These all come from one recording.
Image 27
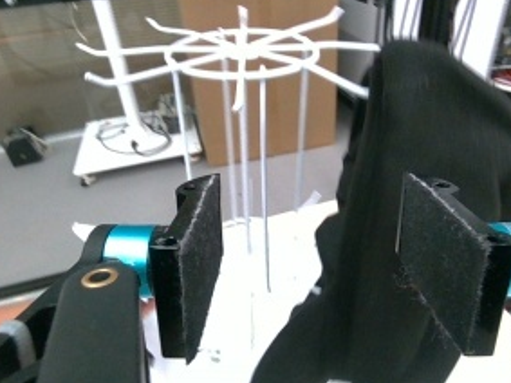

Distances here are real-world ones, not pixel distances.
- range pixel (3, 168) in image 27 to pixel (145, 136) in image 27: 86 cm
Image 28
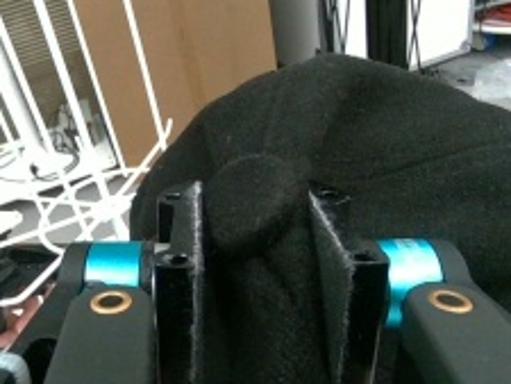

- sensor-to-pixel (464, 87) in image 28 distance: 229 cm
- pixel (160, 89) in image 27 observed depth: 241 cm
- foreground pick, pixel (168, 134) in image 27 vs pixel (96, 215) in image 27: pixel (96, 215) in image 27
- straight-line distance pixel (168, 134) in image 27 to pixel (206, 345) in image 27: 187 cm
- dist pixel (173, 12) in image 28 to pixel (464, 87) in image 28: 132 cm
